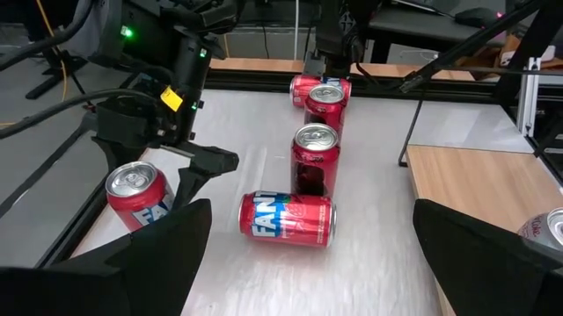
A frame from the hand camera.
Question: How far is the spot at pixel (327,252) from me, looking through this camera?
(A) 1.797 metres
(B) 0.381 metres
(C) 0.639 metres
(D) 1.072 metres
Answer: (B) 0.381 metres

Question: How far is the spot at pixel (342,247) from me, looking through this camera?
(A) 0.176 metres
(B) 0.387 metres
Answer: (B) 0.387 metres

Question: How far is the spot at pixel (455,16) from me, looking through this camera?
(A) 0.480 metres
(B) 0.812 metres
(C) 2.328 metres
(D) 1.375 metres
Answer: (B) 0.812 metres

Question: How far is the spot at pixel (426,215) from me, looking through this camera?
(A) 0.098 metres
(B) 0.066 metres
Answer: (A) 0.098 metres

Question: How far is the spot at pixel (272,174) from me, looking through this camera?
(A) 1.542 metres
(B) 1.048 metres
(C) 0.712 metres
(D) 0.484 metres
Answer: (D) 0.484 metres

